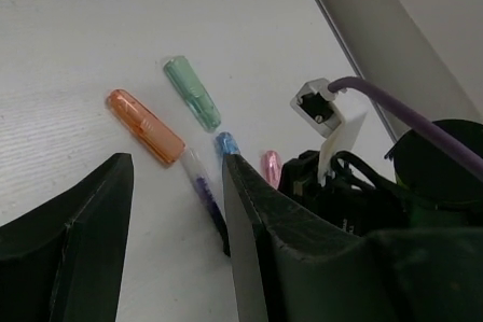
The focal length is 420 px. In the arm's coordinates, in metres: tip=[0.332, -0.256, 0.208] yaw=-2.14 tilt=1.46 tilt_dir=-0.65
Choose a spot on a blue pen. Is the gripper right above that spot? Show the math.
Blue pen: pixel (193, 167)
Going straight down, the gripper lands at: (24, 263)
Error right in the picture ≈ 0.139 m
Error up in the picture ≈ 0.106 m
Picture right, in the arm's axes = (cos(yaw), sin(yaw)) = (cos(-2.14), sin(-2.14)) = (-0.539, -0.842)
Picture up, in the arm's axes = (-sin(yaw), cos(yaw)) = (0.842, -0.539)
Move = error right × picture right + error up × picture up = 0.139 × (-0.539, -0.842) + 0.106 × (0.842, -0.539) = (0.014, -0.174) m
New position = tip + move = (0.332, -0.256) + (0.014, -0.174) = (0.346, -0.430) m
Length of the move = √(0.014² + (-0.174)²) = 0.175 m
Lined up (within 0.02 m)? 0.175 ≥ 0.02, so no
